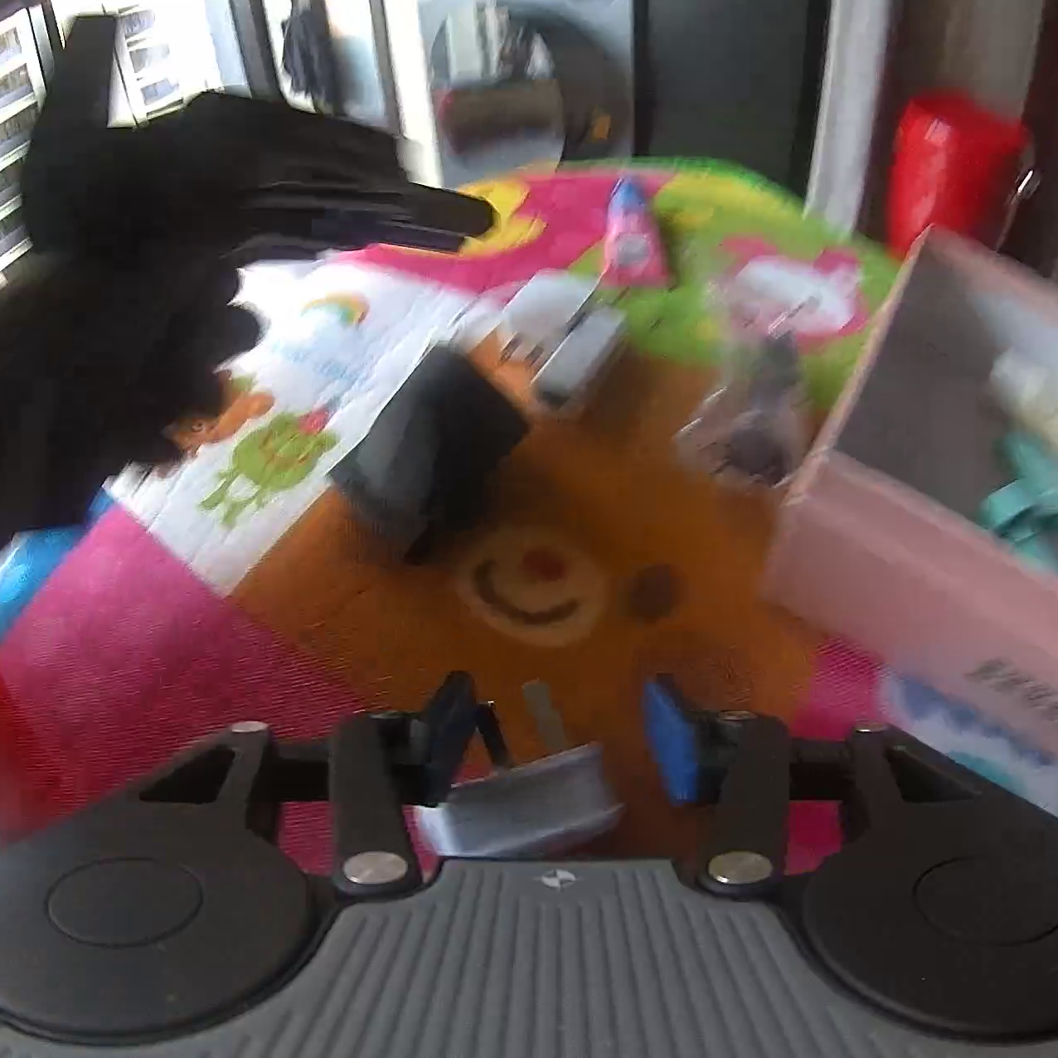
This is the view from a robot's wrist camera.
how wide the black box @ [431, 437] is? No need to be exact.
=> 69 mm
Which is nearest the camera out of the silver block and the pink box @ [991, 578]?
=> the pink box
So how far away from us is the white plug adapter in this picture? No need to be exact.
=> 123 mm
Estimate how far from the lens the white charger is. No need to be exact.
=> 279 mm
